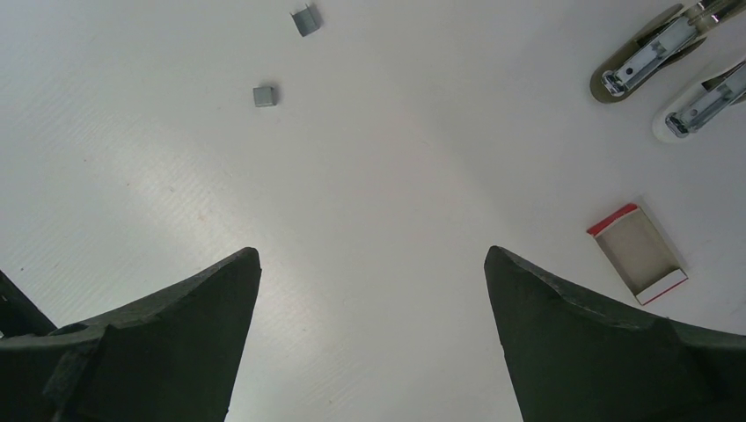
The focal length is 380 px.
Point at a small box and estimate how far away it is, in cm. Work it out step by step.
Pixel: (630, 241)
Opposite edges: (611, 215), (666, 292)
Apparent span = sqrt((666 - 611)^2 + (292 - 215)^2) = 95 px
Real span ≈ 6.9 cm
Depth = focal length * real span / apparent span = 380 * 6.9 / 95 = 27.6 cm
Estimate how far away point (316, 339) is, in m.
0.30
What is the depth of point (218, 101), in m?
0.28
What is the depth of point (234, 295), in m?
0.12
